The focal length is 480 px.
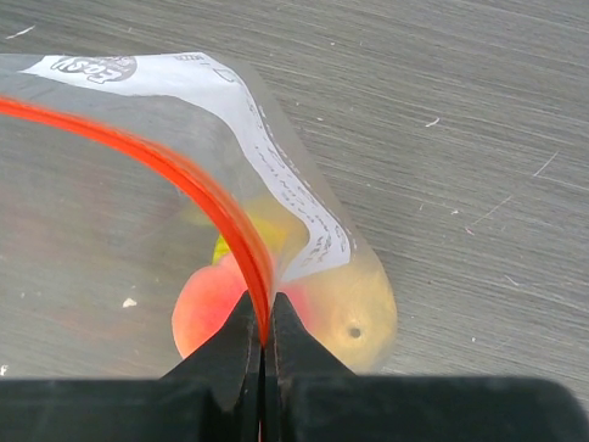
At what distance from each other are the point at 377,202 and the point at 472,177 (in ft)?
0.25

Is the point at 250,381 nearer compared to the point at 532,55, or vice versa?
the point at 250,381

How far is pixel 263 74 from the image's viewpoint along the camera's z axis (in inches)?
15.20

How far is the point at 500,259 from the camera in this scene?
36.7 cm

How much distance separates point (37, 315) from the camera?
349 millimetres

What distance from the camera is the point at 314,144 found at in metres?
0.38

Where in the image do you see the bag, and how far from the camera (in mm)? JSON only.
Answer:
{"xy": [71, 251], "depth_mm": 358}

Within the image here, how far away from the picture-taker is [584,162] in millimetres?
381

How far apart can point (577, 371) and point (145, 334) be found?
0.32m

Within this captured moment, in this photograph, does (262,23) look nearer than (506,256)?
No

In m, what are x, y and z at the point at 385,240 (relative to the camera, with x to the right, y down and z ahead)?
(0.068, 0.015, 0.367)

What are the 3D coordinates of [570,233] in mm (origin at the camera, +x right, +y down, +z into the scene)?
(210, 10, 372)

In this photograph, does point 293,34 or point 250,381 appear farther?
point 293,34

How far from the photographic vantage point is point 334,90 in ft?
1.26

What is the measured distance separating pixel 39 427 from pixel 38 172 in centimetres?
38.7

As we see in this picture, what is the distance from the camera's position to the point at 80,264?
0.36 metres

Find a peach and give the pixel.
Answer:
[207, 312]

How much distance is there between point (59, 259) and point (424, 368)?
288 millimetres

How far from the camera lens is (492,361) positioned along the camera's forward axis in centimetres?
35.4
